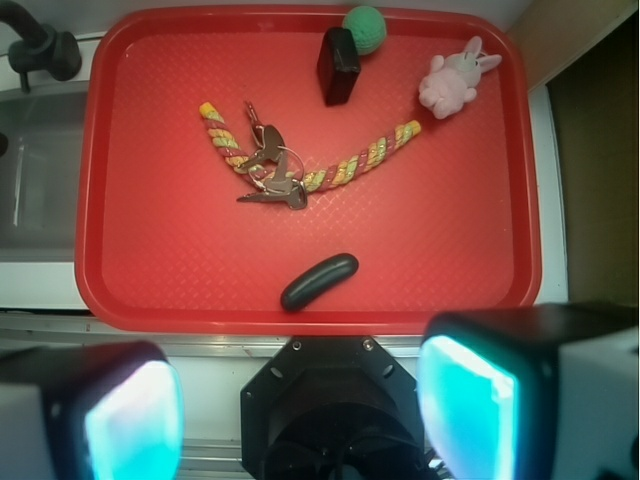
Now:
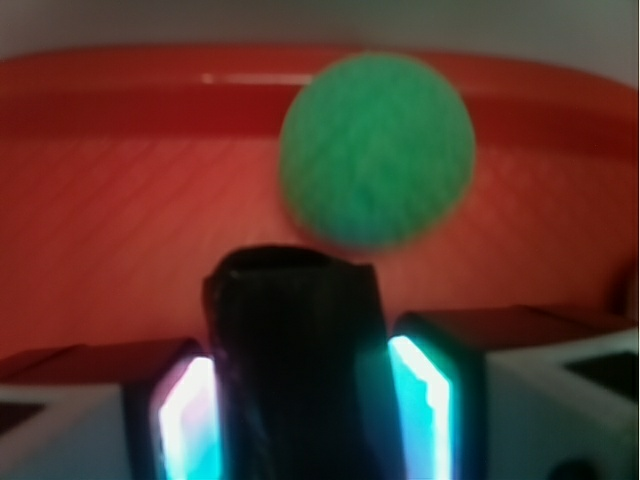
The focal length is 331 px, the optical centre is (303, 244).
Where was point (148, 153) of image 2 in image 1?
[298, 37]
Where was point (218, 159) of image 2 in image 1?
[319, 39]
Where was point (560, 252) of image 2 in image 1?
[421, 65]
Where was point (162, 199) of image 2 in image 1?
[303, 50]
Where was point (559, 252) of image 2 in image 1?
[421, 65]
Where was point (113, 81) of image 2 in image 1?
[294, 14]
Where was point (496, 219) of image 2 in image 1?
[401, 56]
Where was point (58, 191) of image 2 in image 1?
[270, 48]
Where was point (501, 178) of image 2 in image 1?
[403, 45]
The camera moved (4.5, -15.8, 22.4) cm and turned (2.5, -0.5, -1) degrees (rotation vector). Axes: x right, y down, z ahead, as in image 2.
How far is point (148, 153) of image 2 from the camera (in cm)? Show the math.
Match in image 1: (298, 37)
Lens distortion: too large to triangulate
Estimated depth: about 9.2 cm
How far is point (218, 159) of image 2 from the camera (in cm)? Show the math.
Match in image 1: (319, 39)
Lens distortion: too large to triangulate
Estimated depth: about 9.2 cm
